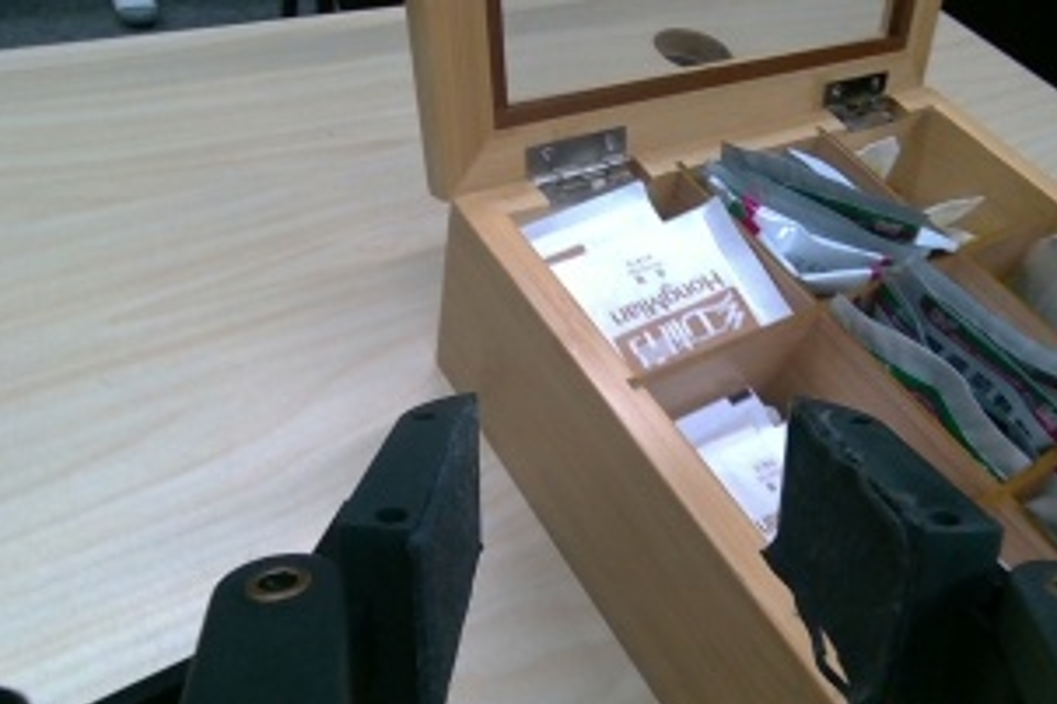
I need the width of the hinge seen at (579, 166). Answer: Approx. 19 mm
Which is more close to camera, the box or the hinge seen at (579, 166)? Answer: The box
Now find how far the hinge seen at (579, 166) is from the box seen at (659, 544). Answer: Approx. 124 mm
